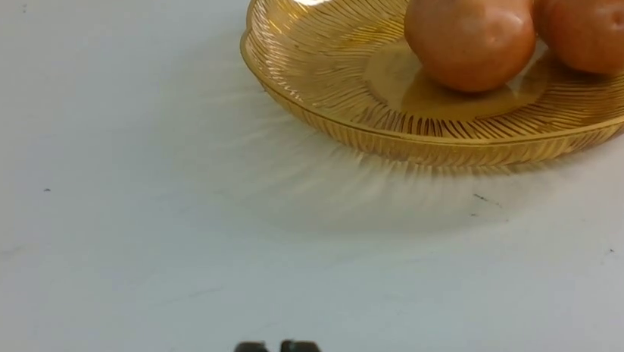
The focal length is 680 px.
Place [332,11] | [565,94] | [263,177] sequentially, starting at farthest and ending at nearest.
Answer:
[332,11] → [565,94] → [263,177]

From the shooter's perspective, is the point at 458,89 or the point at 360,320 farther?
the point at 458,89

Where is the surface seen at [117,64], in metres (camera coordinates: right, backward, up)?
(-0.134, -0.467, 0.077)

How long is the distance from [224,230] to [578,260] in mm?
161

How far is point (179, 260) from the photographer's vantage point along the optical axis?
316 mm

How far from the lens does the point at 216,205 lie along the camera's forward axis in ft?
1.138

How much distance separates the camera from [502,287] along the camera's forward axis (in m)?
0.297

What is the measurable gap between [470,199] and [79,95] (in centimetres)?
25.4

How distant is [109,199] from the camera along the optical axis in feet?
1.159

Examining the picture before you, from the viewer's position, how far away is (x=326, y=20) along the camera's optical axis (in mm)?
459

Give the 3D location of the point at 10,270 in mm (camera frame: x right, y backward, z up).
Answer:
(-143, -314, -45)

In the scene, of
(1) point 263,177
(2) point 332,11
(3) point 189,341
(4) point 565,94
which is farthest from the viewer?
(2) point 332,11

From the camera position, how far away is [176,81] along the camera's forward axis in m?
0.445

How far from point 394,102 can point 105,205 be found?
0.565 feet

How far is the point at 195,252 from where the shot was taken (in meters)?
0.320

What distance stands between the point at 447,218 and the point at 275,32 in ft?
0.556

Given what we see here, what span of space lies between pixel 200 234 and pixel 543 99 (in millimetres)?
207

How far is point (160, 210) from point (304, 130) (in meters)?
0.098

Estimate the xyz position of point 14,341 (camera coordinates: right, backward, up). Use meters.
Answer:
(-0.127, -0.281, -0.070)

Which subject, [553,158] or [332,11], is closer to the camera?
[553,158]

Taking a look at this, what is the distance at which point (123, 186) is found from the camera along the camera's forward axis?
14.21 inches

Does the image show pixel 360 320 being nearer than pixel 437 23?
Yes

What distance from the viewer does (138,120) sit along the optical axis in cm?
41.0
